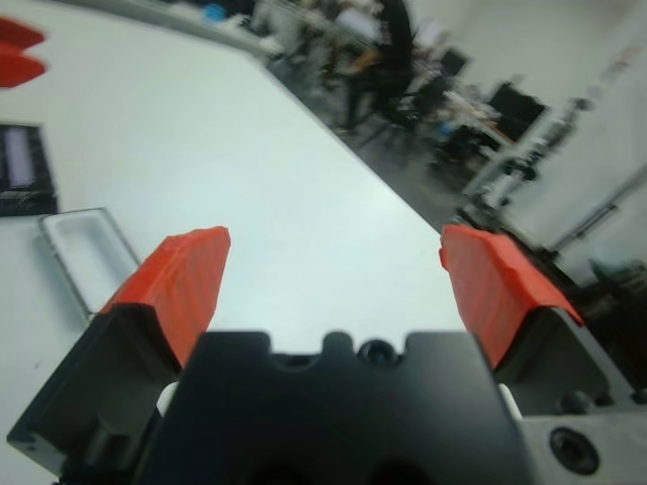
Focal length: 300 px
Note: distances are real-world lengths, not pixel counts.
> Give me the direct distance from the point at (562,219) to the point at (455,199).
856 mm
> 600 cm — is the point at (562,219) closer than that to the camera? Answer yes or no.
Yes
